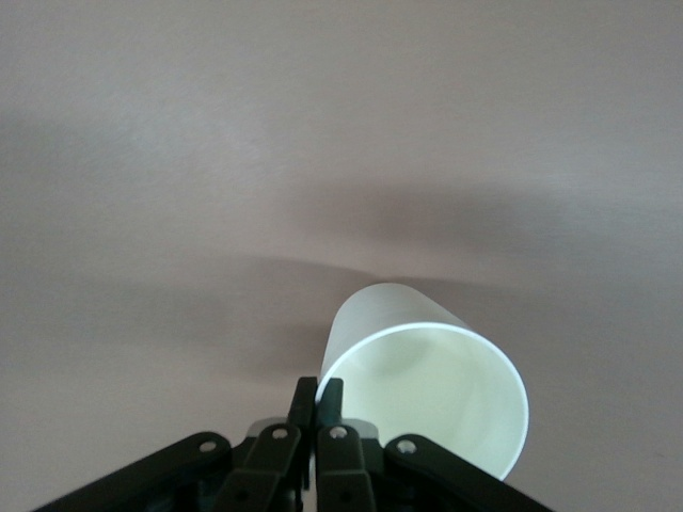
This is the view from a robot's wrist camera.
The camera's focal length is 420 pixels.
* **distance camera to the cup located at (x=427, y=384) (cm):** 20.8
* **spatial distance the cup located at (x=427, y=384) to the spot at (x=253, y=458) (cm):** 12.4
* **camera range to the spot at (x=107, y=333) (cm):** 24.4
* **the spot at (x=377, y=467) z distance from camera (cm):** 10.9
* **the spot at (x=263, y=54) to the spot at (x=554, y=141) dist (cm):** 16.3
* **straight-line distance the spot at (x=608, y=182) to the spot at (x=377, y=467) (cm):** 20.8
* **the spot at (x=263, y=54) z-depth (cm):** 21.4
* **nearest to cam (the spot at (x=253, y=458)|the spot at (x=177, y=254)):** spot at (x=253, y=458)
